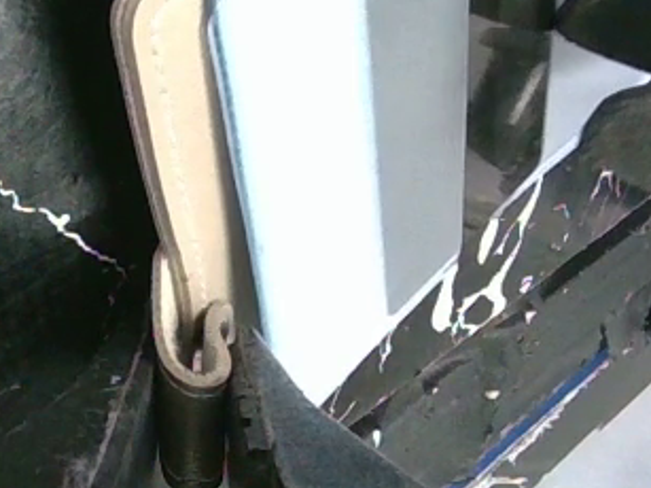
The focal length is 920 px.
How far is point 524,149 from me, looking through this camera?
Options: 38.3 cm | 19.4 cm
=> 19.4 cm
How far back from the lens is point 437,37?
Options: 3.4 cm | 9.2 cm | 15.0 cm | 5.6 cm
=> 15.0 cm
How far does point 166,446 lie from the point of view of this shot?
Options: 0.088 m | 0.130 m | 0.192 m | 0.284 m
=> 0.130 m
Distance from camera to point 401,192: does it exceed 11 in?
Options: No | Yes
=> No
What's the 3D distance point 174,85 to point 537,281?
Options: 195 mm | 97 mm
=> 195 mm
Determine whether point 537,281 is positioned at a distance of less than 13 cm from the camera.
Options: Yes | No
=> No
